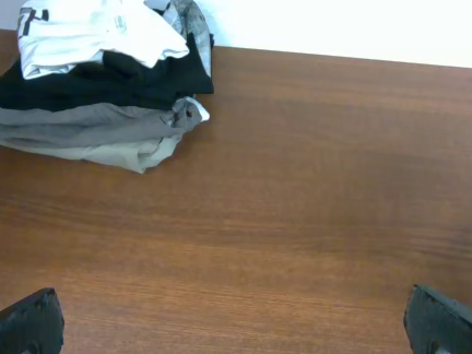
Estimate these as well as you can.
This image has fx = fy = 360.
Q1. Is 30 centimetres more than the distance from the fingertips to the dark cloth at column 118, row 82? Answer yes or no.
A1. No.

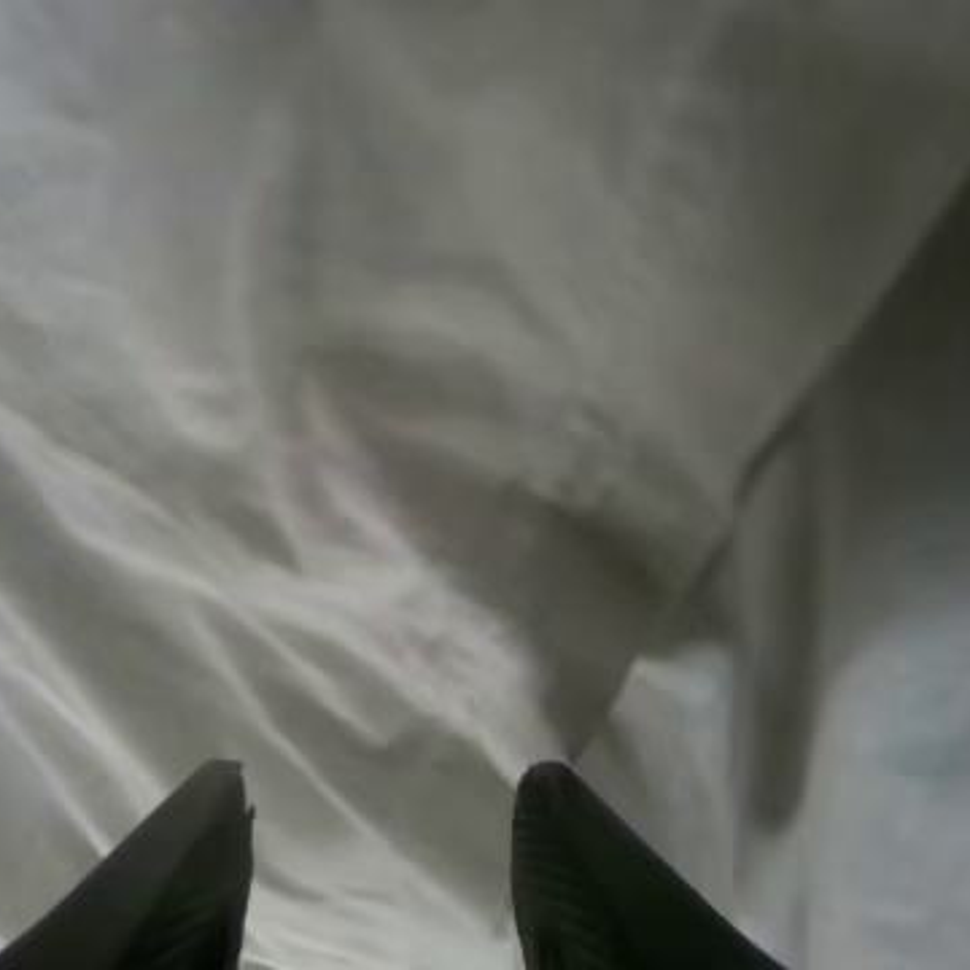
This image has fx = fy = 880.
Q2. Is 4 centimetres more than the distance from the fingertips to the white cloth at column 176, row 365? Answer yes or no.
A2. No.

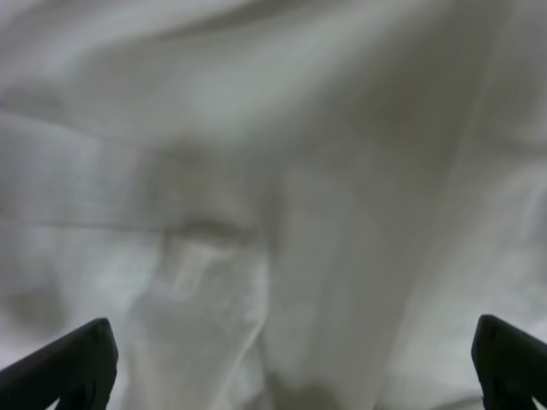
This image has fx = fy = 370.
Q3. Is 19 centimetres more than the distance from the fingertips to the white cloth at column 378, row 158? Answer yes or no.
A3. Yes.

